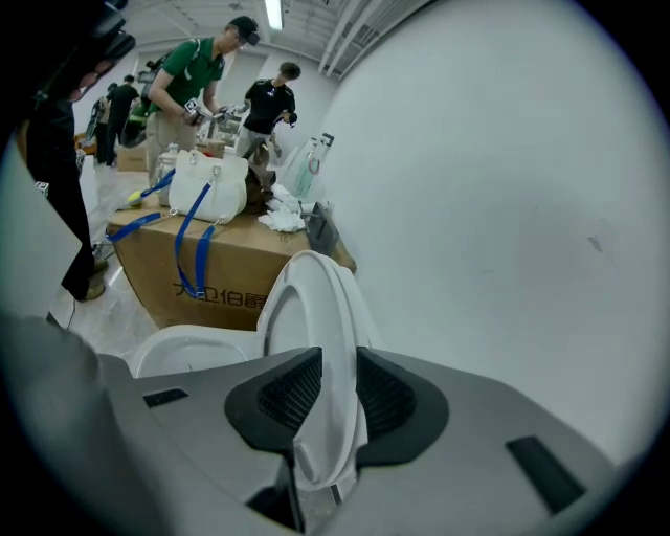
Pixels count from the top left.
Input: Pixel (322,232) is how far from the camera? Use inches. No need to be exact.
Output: 22 in
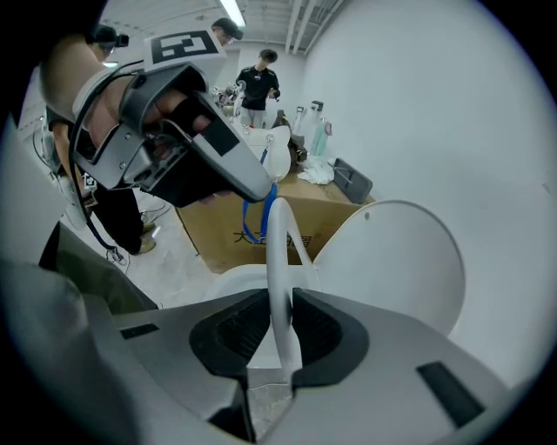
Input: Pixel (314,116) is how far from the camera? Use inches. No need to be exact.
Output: 52 in
